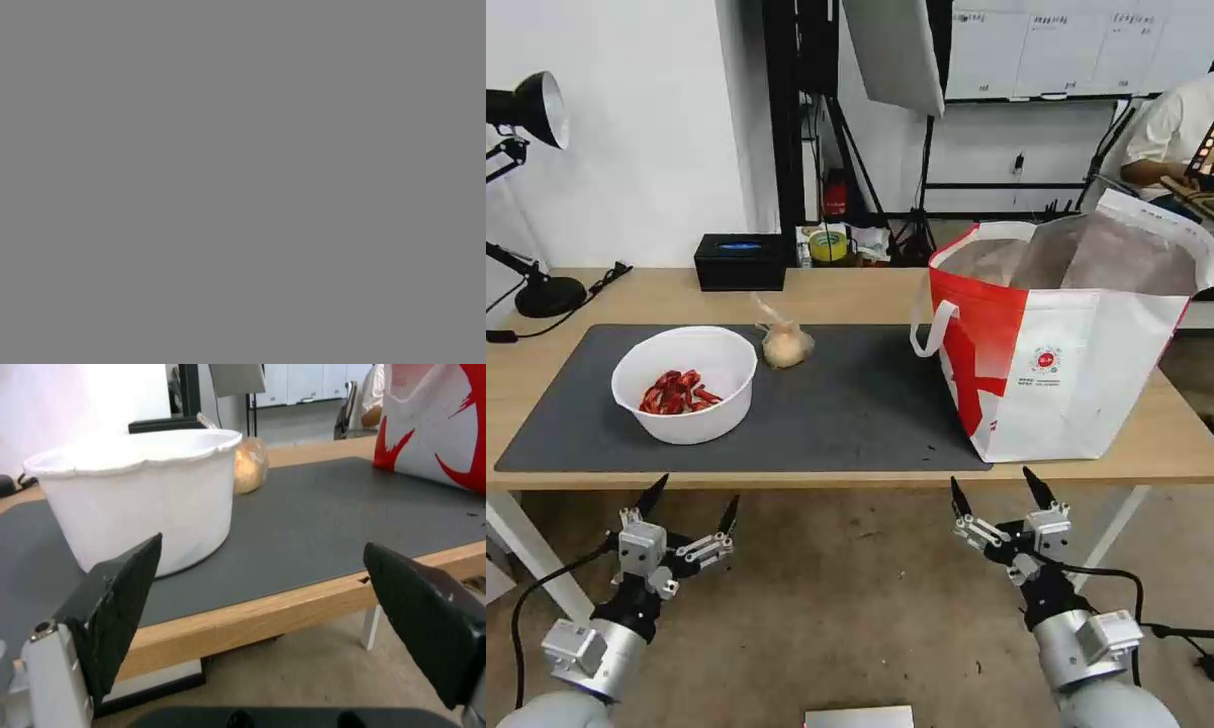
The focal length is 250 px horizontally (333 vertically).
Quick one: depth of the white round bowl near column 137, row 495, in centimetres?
21.4 centimeters.

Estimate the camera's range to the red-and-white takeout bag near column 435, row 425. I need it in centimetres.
37.3 centimeters.

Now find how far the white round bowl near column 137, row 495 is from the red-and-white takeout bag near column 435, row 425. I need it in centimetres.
43.2 centimeters.

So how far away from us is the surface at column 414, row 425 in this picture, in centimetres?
41.0 centimeters.

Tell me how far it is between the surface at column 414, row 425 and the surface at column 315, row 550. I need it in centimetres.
28.6 centimeters.

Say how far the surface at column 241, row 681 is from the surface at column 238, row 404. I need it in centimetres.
234.4 centimeters.

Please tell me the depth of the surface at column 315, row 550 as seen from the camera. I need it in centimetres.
28.4 centimeters.

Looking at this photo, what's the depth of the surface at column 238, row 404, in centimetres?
274.8 centimeters.

